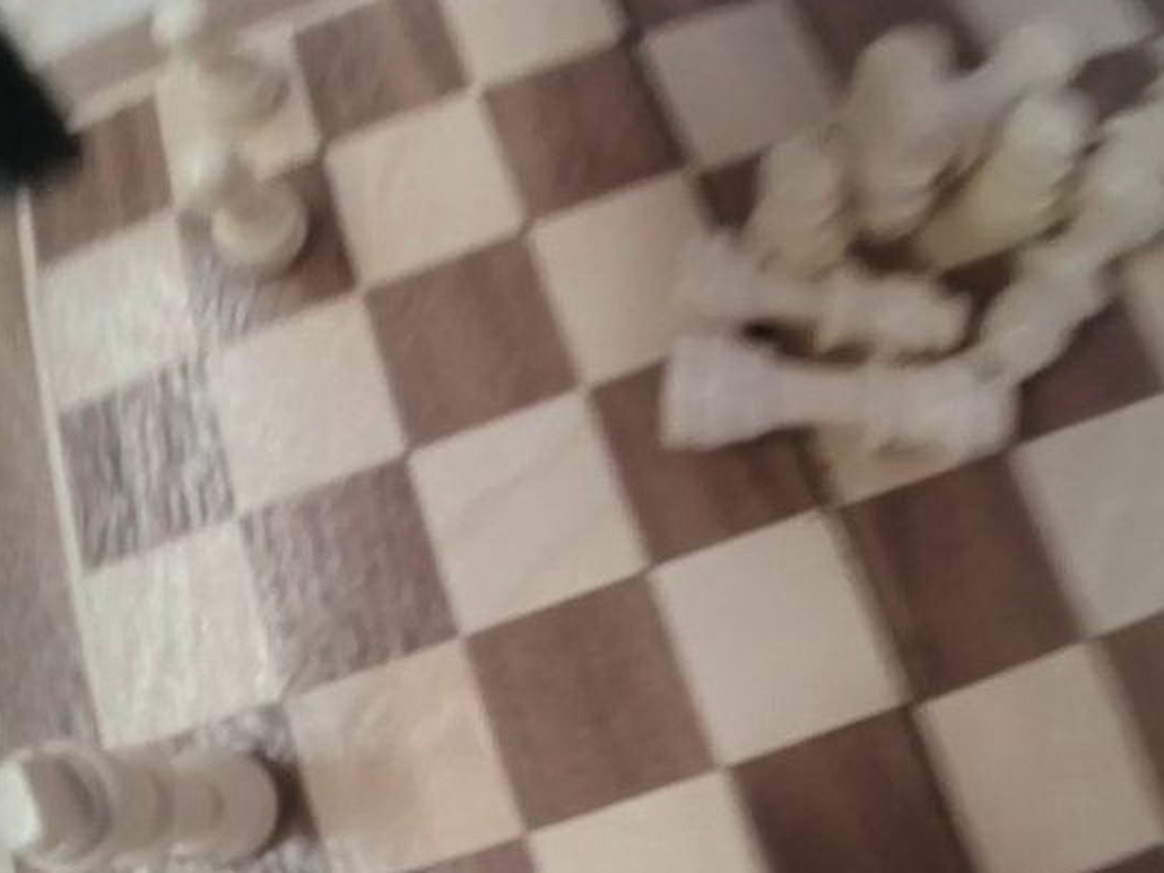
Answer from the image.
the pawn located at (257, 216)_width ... 1.4cm
